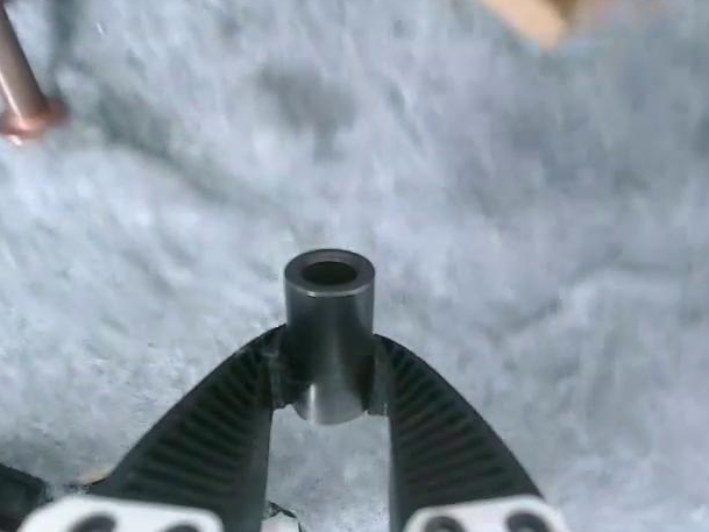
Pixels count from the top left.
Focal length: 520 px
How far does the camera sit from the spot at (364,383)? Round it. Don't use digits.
twelve centimetres
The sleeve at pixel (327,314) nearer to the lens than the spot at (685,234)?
yes
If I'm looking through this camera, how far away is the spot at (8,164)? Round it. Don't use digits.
seventeen centimetres
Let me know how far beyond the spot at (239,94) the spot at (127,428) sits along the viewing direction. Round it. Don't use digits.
seven centimetres
